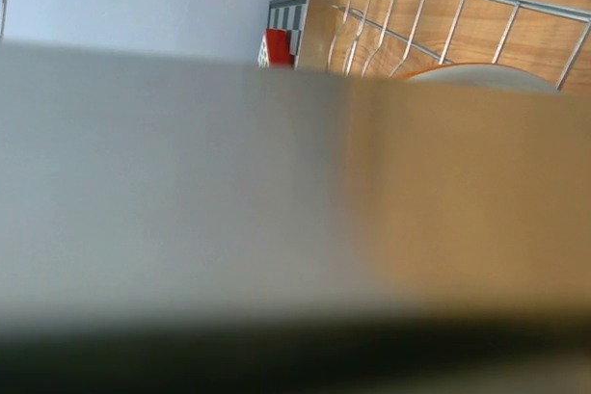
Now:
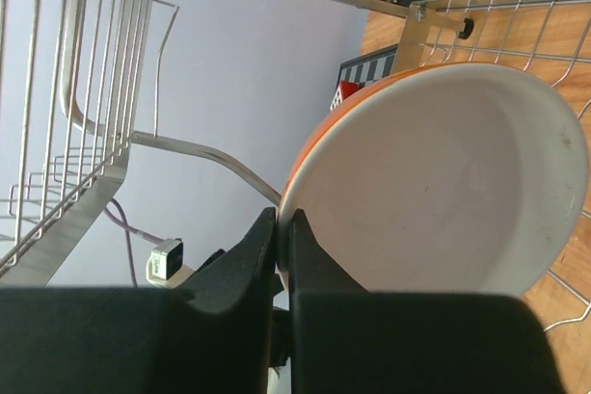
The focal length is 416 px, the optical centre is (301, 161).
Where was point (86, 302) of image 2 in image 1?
on the gripper
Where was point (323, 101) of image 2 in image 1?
[253, 44]
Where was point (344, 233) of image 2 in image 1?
out of view
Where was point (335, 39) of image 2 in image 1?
out of view
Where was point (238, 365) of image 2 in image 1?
on the gripper
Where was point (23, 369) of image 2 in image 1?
on the gripper
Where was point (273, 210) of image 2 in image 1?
moved
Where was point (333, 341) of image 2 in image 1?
on the gripper
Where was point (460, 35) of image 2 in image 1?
out of view
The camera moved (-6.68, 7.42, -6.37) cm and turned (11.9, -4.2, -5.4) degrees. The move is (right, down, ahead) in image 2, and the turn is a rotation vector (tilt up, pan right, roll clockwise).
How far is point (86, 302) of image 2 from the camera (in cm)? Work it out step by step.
In image 1: it moves with the camera, so can't triangulate
Depth by eye ≈ 3.2 cm
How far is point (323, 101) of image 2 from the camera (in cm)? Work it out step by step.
In image 1: (253, 44)
Lens distortion: small
Without the rotation = (253, 44) rotated by (-11.9, 4.2, 5.4) degrees = (292, 131)
Disparity in x = 292 - 323 = -31 px
Pixels from centre = 292 - 301 = -9 px
Depth = (focal length * move right - pixels from centre * move ahead) / disparity = (416 * (-6.68) - (-9) * (-6.37)) / (-31) = (-2778.88 - 57.33) / (-31) = -2836.21 / (-31) = 91.5 cm
